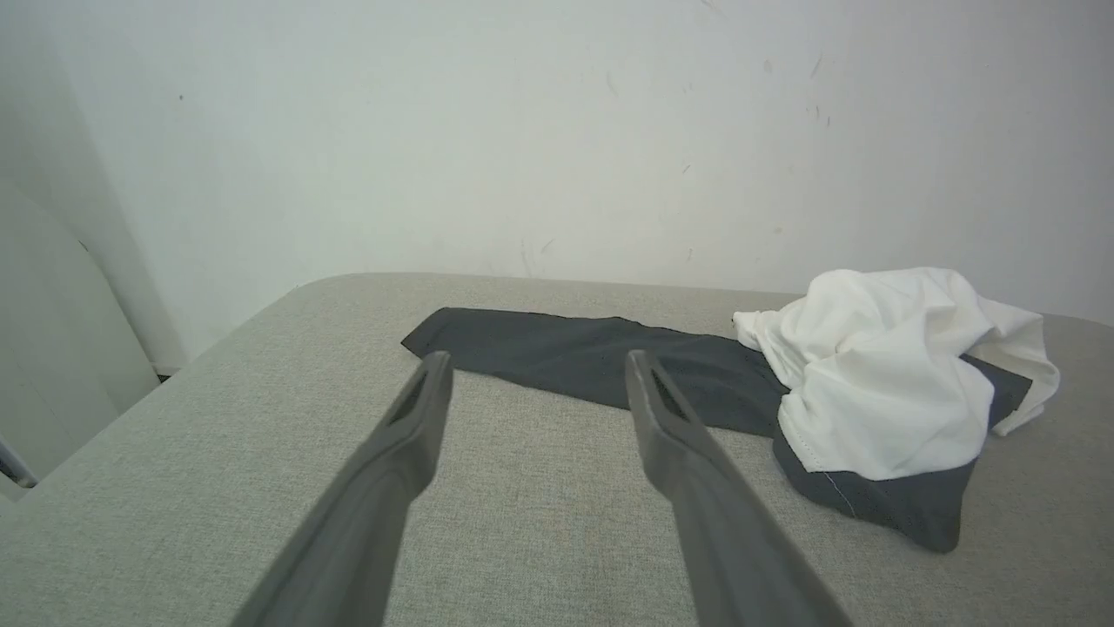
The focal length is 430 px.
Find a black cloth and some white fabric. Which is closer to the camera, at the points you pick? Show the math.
Black cloth: at (554, 353), depth ≈ 35.8 cm
White fabric: at (883, 412), depth ≈ 23.5 cm
Compare the depths: 23.5 < 35.8
Closer to the camera: white fabric
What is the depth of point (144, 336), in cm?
86.7
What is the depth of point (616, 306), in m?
0.46
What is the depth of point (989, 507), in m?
0.24
